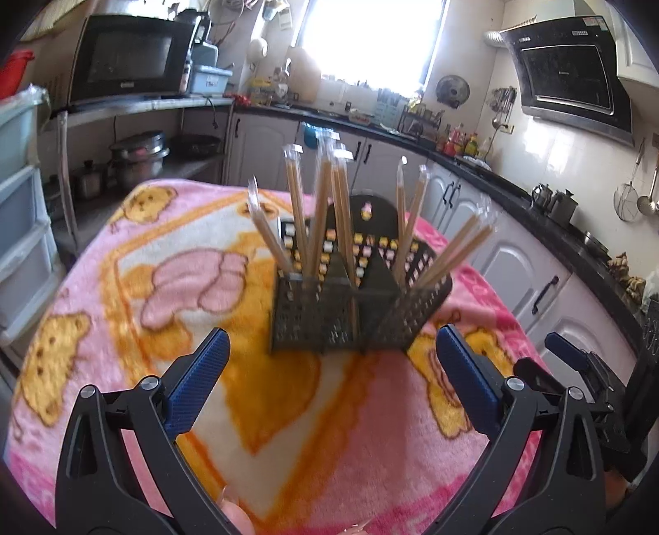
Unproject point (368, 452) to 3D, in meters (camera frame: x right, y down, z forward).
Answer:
(0.036, 0.174, 0.182)

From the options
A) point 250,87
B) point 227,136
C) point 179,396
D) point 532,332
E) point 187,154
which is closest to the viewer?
point 179,396

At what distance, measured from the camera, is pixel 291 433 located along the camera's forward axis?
0.611 ft

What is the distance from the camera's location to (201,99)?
0.87 metres

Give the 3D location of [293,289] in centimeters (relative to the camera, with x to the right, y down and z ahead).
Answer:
(-3.0, 2.2, 20.8)

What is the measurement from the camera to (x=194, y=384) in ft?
0.24

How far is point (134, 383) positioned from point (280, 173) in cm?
150.1

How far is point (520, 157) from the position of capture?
119.0cm

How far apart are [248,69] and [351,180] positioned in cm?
116.6

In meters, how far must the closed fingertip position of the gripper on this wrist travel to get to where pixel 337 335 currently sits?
0.14

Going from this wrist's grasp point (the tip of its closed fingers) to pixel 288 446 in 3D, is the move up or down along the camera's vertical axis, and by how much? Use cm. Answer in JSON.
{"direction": "down", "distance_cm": 12.4}

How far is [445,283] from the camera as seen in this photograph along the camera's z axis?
0.801 ft

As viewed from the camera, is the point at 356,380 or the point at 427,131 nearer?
the point at 356,380

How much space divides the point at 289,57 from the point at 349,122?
0.76m

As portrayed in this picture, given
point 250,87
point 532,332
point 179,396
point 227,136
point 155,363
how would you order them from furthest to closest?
point 250,87 > point 227,136 > point 532,332 > point 155,363 > point 179,396

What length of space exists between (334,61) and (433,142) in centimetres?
102.9

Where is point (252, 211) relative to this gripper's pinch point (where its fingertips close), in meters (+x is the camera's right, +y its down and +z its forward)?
(-0.044, -0.065, 0.012)

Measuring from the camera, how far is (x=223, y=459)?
149 mm

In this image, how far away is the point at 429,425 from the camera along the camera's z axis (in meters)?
0.21

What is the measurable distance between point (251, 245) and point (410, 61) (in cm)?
215.3

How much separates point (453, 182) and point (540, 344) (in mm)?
884

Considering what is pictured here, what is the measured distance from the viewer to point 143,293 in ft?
0.85

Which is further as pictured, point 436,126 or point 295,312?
point 436,126

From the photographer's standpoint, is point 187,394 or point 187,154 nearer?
point 187,394

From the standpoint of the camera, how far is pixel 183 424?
0.197 ft

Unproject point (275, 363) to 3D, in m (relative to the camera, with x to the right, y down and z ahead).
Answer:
(-0.055, 0.104, 0.244)

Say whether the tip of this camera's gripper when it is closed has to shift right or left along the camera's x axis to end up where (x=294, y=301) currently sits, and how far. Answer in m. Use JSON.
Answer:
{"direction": "left", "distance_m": 0.030}
